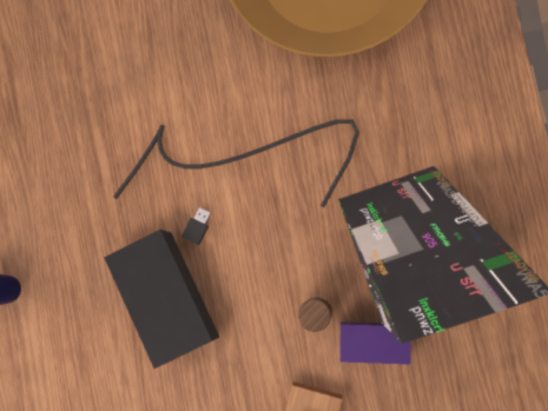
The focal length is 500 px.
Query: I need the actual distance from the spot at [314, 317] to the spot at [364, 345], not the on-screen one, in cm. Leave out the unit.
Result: 5.2
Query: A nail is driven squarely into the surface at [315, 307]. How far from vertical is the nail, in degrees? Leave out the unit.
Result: 1
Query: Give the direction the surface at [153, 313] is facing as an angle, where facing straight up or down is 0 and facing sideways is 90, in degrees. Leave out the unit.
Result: 0
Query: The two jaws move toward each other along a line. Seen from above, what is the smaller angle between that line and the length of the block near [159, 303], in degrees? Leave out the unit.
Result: 64
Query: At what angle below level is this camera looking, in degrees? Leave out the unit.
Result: 78
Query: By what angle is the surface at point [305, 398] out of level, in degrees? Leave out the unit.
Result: 0
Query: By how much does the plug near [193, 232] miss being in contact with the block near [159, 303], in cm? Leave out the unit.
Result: 0.9
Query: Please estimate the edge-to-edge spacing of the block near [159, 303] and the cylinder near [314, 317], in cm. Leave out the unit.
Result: 8.0
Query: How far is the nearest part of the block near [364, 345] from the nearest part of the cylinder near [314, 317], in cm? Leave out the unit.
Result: 1.0
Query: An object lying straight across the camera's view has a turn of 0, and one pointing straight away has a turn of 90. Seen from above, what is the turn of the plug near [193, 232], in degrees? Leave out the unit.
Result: 64
